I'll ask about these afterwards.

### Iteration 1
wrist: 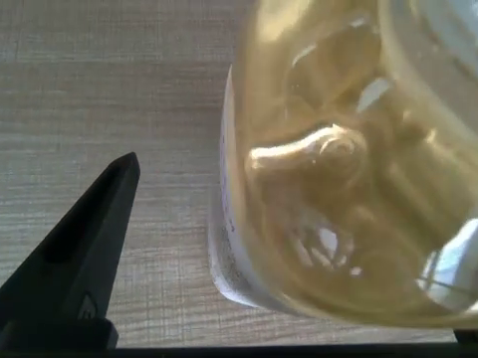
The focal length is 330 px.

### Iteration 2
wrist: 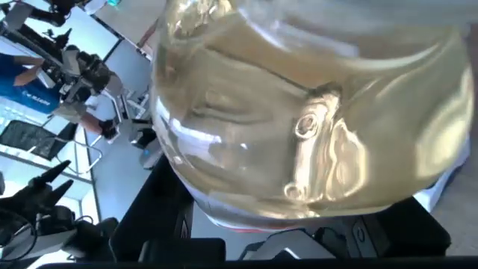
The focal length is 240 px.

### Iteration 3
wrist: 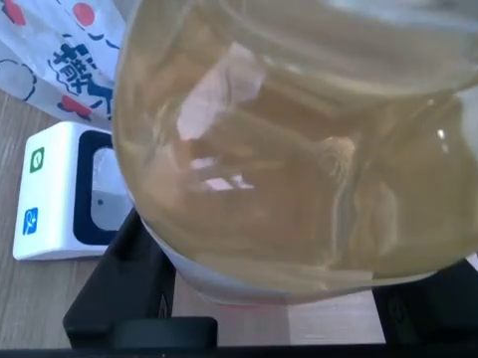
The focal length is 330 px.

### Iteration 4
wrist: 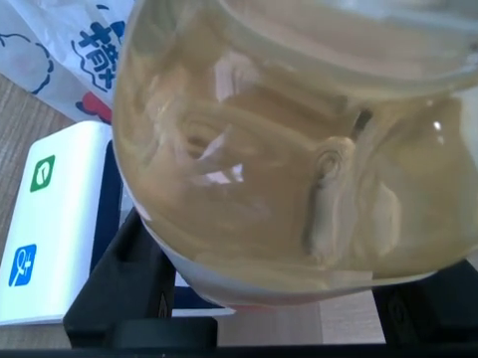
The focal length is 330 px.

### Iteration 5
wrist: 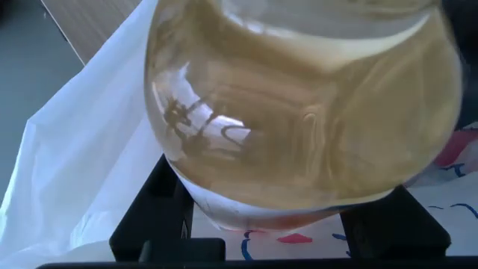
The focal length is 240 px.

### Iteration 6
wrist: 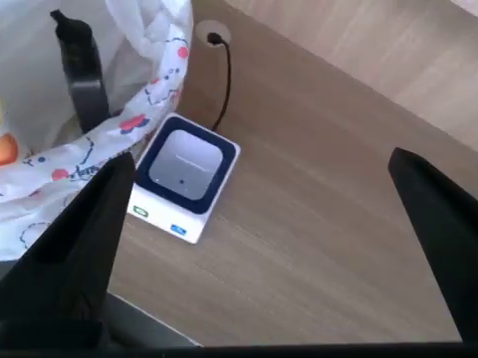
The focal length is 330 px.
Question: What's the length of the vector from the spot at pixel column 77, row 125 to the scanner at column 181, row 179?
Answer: Approx. 161 mm.

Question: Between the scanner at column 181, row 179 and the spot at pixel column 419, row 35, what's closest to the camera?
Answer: The scanner at column 181, row 179.

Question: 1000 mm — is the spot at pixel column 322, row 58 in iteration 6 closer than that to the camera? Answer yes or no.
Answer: Yes.

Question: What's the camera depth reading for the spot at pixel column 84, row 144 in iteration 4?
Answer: Approx. 150 mm.

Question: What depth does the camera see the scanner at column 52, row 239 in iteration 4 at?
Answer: Approx. 133 mm.

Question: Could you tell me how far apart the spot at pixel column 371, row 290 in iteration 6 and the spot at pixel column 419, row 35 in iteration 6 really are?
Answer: Approx. 359 mm.

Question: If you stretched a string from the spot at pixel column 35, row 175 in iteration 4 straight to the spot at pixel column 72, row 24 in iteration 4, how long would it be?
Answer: Approx. 84 mm.

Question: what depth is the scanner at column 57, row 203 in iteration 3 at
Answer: Approx. 205 mm.

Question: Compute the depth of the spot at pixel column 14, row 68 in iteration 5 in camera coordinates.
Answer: Approx. 1077 mm.

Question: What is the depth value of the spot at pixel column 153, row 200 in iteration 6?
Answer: Approx. 328 mm.

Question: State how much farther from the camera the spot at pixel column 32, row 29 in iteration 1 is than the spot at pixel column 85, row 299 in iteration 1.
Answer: Approx. 118 mm.

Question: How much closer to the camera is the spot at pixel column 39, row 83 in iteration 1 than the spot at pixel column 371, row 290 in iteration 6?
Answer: 227 mm.

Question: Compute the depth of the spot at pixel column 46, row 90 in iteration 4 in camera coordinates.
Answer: Approx. 187 mm.

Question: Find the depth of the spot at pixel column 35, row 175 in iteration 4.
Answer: Approx. 157 mm.

